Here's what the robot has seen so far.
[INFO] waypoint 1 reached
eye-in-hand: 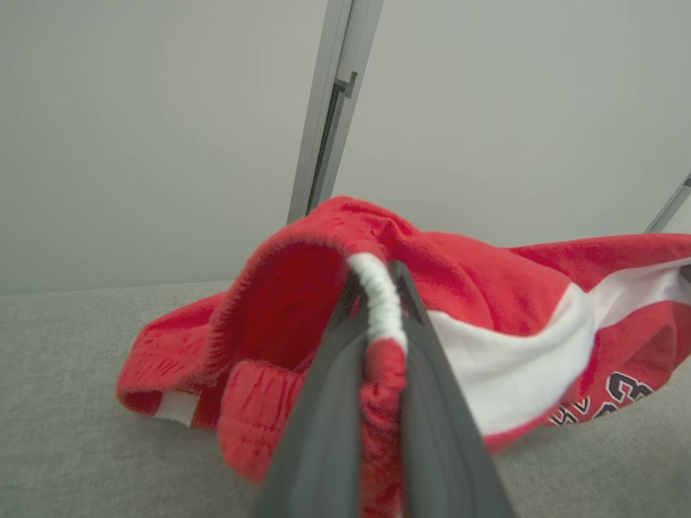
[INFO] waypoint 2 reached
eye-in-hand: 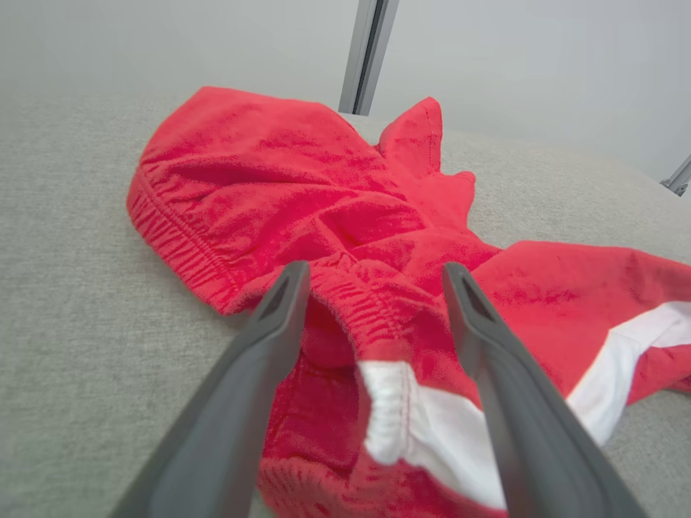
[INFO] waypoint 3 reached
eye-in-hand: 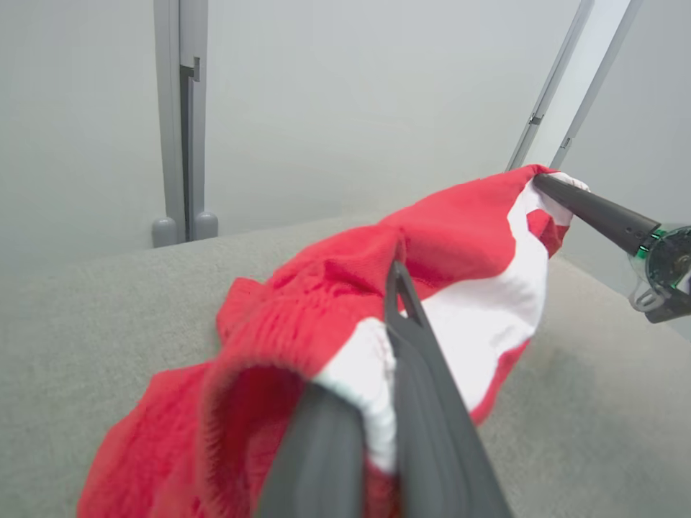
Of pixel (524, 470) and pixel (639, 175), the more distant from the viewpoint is pixel (639, 175).
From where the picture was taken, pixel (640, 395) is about 12.3 in away.
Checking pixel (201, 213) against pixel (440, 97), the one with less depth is pixel (201, 213).
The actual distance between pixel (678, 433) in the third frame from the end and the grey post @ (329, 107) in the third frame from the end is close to 20.1 in.
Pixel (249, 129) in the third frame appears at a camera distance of 25.0 in.
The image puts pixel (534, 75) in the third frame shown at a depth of 37.4 in.
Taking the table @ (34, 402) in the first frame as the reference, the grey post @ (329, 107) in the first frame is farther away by 10.7 in.
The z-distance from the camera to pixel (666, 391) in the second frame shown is 7.5 in.
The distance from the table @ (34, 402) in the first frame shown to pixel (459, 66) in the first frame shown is 21.8 in.
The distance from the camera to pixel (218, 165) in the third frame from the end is 18.4 in.
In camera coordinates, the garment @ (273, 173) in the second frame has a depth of 6.7 in.
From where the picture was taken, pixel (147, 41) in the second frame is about 21.6 in away.
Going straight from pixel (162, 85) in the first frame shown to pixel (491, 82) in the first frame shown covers 17.4 in.
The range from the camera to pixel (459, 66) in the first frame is 18.8 in.
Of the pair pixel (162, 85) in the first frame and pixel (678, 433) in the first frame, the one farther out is pixel (162, 85) in the first frame.
